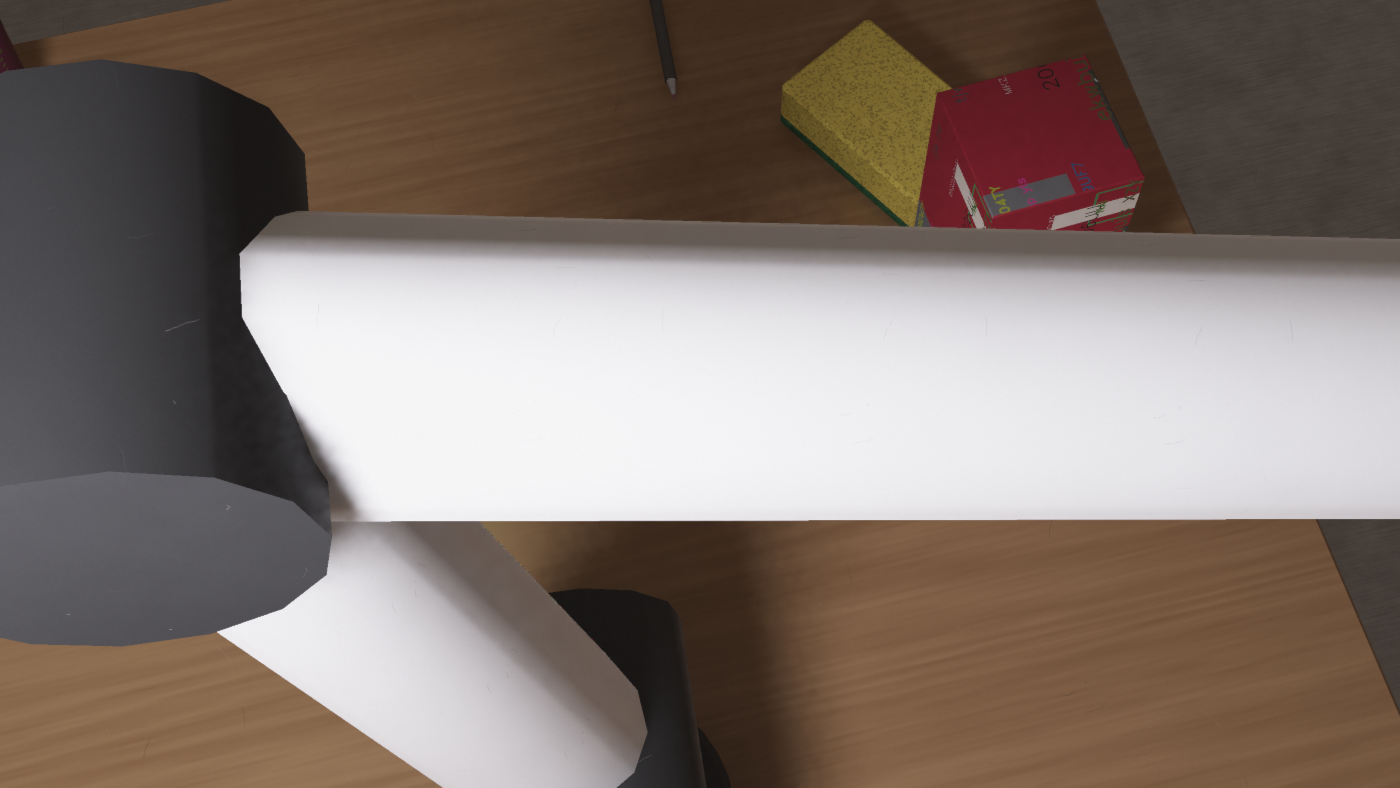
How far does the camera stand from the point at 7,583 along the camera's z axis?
1.673ft

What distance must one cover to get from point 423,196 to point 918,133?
0.905 ft

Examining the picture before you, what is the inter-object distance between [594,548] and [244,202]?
563mm

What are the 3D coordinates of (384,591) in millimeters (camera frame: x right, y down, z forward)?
(-93, 58, 618)

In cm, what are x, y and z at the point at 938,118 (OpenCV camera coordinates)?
(11.1, -12.8, 97.4)

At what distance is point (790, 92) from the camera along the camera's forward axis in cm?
115.5

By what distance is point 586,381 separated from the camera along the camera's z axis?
1.705 feet

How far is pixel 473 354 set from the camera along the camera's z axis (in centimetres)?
51.5

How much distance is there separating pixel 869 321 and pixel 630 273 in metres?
0.062

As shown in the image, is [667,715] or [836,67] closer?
[667,715]

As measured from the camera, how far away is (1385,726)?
3.357 feet

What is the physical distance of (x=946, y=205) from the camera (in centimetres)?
100.1

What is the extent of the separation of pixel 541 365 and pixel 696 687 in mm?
539

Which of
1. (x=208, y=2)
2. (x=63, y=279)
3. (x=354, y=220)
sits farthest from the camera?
(x=208, y=2)

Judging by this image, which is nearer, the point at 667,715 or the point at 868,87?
the point at 667,715

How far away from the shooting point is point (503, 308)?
518 millimetres

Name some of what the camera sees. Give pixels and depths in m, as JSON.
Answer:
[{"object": "sponge", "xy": [868, 116], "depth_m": 1.146}]

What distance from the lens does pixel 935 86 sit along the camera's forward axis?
1155 millimetres
